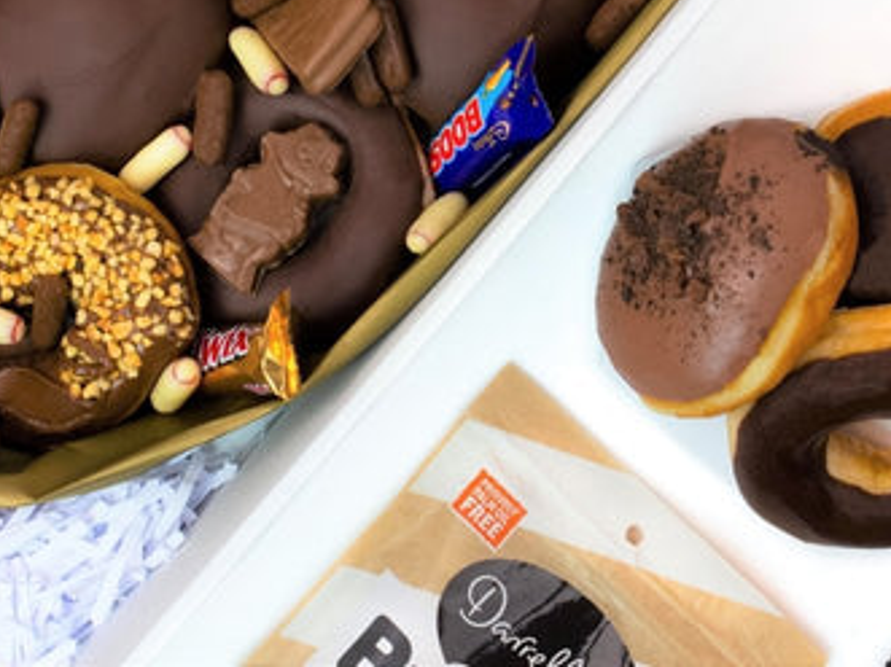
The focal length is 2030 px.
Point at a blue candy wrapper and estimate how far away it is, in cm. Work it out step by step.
Location: (491, 125)
Edge pixels: (440, 192), (534, 38)
Span in the image = √((534 - 440)² + (192 - 38)²) = 180 px
Actual span ≈ 5.2 cm
Distance from the camera = focal length · actual span / span in the image = 2030 · 5.2 / 180 = 58.6 cm
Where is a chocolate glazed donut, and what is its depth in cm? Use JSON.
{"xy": [884, 388], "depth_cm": 54.8}
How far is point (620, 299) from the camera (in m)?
0.58
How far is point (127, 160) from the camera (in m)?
0.61
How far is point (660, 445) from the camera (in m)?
0.60
